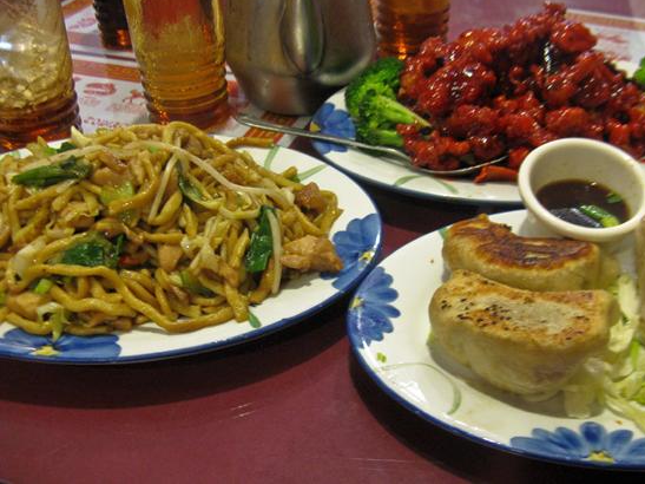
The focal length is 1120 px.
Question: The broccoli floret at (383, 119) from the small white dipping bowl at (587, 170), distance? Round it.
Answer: About 16 centimetres apart.

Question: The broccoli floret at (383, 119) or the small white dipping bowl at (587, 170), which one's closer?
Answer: The small white dipping bowl is nearer the lens.

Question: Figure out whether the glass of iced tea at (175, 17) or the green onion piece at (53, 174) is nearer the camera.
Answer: The green onion piece sits closer.

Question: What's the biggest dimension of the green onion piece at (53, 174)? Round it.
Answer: Looks like 4 centimetres.

